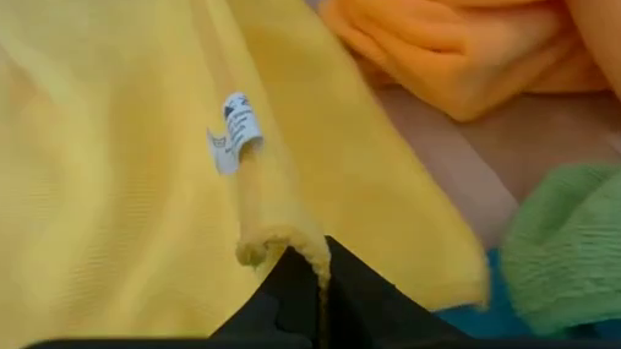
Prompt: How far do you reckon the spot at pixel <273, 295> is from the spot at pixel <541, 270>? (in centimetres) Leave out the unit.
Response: 8.3

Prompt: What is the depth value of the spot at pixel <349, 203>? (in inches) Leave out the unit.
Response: 6.0

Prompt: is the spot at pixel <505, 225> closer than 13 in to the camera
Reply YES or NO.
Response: YES

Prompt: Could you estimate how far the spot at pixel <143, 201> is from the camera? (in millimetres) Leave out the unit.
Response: 157

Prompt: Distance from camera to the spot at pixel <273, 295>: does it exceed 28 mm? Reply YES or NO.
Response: YES

